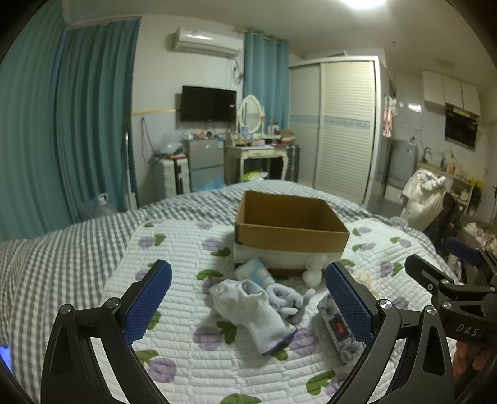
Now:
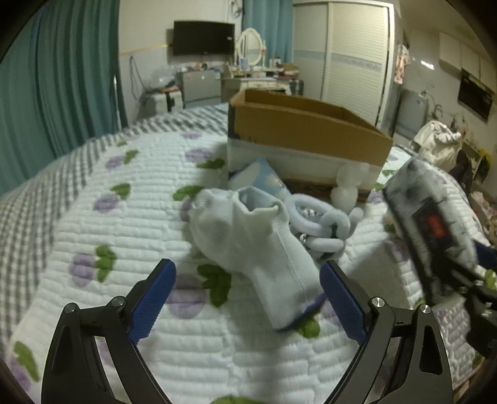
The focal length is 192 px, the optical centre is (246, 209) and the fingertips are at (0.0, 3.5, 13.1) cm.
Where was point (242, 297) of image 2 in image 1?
[243, 339]
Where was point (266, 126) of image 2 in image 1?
[258, 238]
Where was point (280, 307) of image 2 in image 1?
[263, 341]
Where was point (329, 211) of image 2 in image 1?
[291, 293]
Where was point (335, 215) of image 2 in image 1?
[294, 295]
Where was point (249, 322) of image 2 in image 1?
[247, 352]
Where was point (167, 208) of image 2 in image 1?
[193, 285]
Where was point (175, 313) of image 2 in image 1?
[203, 348]
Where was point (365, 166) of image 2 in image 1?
[324, 257]
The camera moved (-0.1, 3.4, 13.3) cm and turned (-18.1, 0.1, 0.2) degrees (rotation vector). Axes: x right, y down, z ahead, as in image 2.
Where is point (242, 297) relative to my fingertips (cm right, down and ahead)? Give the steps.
Match in image 1: (243, 339)
Lens distortion: too large to triangulate
Estimated depth ~ 15.1 cm
Right of the camera ~ -0.4 cm
Down from the camera ~ 7.5 cm
Offset = (right, down, depth) - fingertips = (-0.4, 7.5, 15.1) - (0.0, 3.5, 13.1) = (-0.4, 4.0, 2.0) cm
Between the fingers? no
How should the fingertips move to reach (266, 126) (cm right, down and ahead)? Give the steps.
Match in image 1: (258, 238)
Lens distortion: too large to triangulate
Estimated depth ~ 19.1 cm
Right of the camera ~ 2.2 cm
Down from the camera ~ -8.8 cm
Offset = (right, down, depth) - fingertips = (2.2, -8.8, 19.1) - (0.0, 3.5, 13.1) = (2.2, -12.3, 6.0) cm
Between the fingers? no
